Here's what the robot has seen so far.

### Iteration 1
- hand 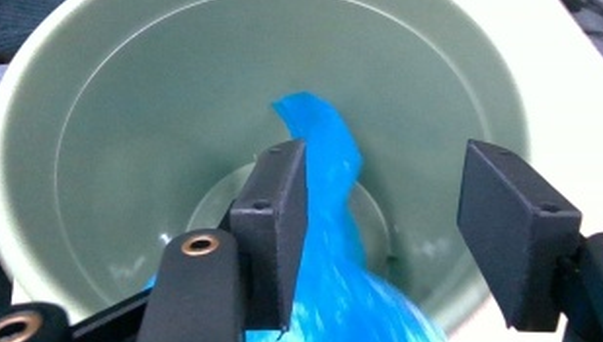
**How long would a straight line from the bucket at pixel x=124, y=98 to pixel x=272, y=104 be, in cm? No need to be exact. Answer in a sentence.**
The actual distance between the bucket at pixel x=124, y=98 and pixel x=272, y=104 is close to 8 cm.


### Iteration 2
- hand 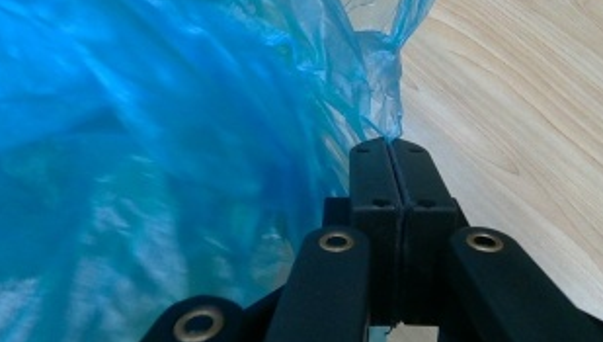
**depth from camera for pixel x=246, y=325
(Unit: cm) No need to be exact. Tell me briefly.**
The distance from the camera to pixel x=246, y=325 is 6 cm.

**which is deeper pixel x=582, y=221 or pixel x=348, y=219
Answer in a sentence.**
Comparing how far pixel x=582, y=221 and pixel x=348, y=219 are from the camera, the farther is pixel x=582, y=221.

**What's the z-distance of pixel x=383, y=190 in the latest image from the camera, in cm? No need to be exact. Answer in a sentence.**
Pixel x=383, y=190 in the latest image lies at roughly 9 cm from the camera.


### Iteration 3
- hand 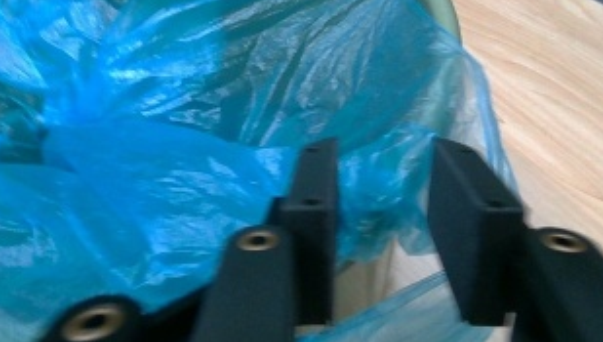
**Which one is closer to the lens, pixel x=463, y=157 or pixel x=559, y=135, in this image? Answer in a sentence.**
Between pixel x=463, y=157 and pixel x=559, y=135, the one more in the foreground is pixel x=463, y=157.

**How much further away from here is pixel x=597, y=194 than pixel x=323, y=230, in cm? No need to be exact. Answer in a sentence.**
The depth of pixel x=597, y=194 minus the depth of pixel x=323, y=230 comes out to 22 cm.


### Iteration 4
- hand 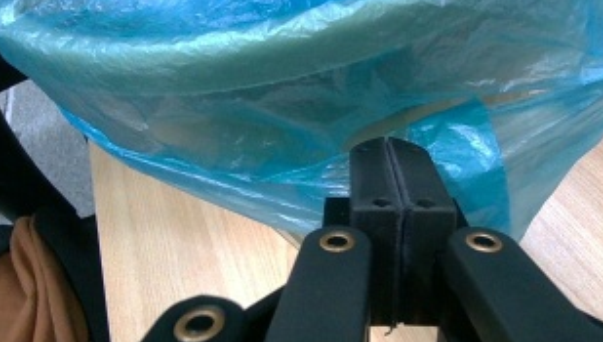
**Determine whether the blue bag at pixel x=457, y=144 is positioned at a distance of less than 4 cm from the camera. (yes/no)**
No.

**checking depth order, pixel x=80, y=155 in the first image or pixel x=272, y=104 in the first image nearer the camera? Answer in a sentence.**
Between pixel x=80, y=155 in the first image and pixel x=272, y=104 in the first image, the one more in the foreground is pixel x=80, y=155 in the first image.

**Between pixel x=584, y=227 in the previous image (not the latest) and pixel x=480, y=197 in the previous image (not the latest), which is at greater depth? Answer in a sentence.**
Between pixel x=584, y=227 in the previous image (not the latest) and pixel x=480, y=197 in the previous image (not the latest), the greater distance from the camera belongs to pixel x=584, y=227 in the previous image (not the latest).

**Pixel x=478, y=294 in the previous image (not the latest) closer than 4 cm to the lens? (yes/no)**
No.

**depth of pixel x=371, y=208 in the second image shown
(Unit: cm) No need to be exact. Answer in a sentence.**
The picture puts pixel x=371, y=208 in the second image shown at a depth of 8 cm.

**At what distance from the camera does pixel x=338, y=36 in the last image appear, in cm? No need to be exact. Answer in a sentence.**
The distance from the camera to pixel x=338, y=36 in the last image is 7 cm.

